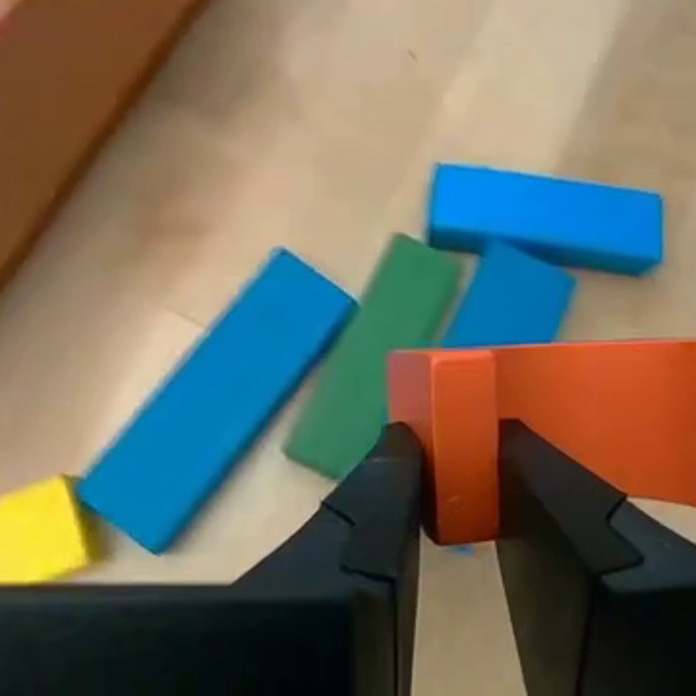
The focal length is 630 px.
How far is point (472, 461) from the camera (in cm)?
9.1
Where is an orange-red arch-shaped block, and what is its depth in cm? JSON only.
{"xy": [654, 408], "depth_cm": 10.5}
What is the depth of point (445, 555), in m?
0.183
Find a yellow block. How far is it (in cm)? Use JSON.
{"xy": [14, 542], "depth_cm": 16.3}
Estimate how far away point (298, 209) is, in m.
0.210
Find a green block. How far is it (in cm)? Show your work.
Position in the image: (412, 287)
Opposite edges: (315, 469), (434, 250)
Size in the image = √((434 - 315)² + (469 - 250)²) = 249 px
True size ≈ 7.6 cm
Distance = focal length · true size / size in the image = 630 · 7.6 / 249 = 19.2 cm
